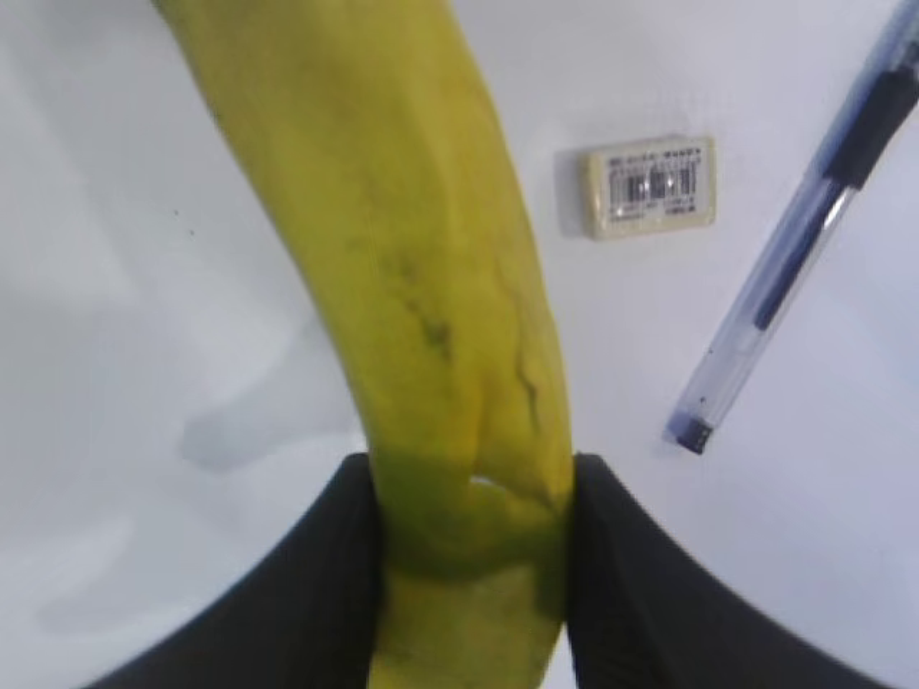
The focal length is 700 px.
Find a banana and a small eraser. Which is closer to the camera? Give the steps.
Banana: pixel (352, 108), depth ≈ 7.9 cm
Small eraser: pixel (646, 185), depth ≈ 18.5 cm
Comparison: 7.9 < 18.5
Answer: banana
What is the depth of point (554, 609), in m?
0.106
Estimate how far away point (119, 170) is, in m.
0.168
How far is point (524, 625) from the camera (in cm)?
10.5
